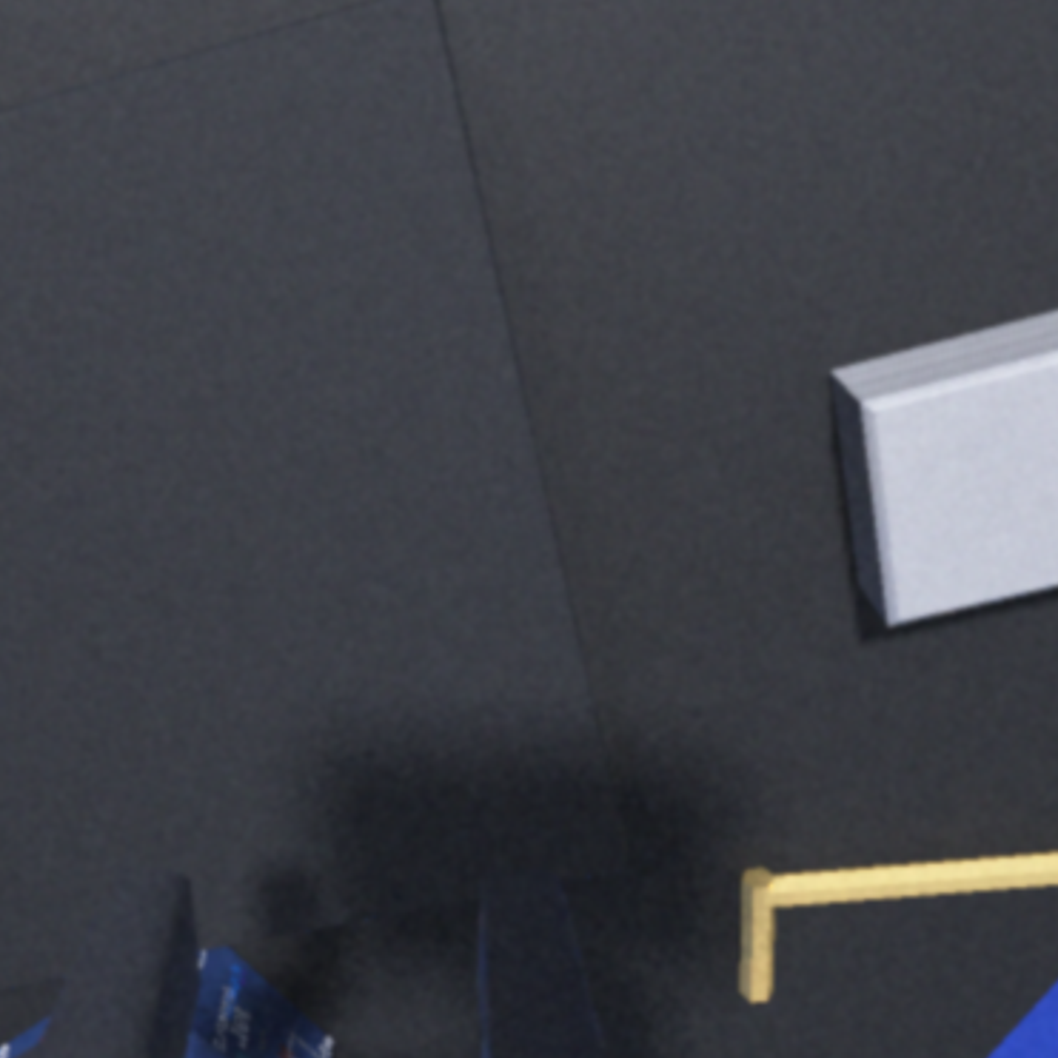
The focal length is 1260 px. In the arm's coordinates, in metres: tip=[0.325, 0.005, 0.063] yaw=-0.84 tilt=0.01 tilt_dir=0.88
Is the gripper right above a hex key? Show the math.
Hex key: pixel (916, 882)
Spot straight below the gripper: (363, 646)
Gap right in the picture ≈ 0.108 m
Gap up in the picture ≈ -0.067 m
Picture right, in the arm's axes = (cos(yaw), sin(yaw)) = (cos(-0.84), sin(-0.84)) = (0.667, -0.745)
Picture up, in the arm's axes = (-sin(yaw), cos(yaw)) = (0.745, 0.667)
Move = gap right × picture right + gap up × picture up = 0.108 × (0.667, -0.745) + (-0.067) × (0.745, 0.667) = (0.022, -0.125) m
Goal = tip + move = (0.325, 0.005) + (0.022, -0.125) = (0.347, -0.120) m
Distance to move = √(0.022² + (-0.125)²) = 0.127 m
Lined up (within 0.02 m)? 0.127 ≥ 0.02, so no
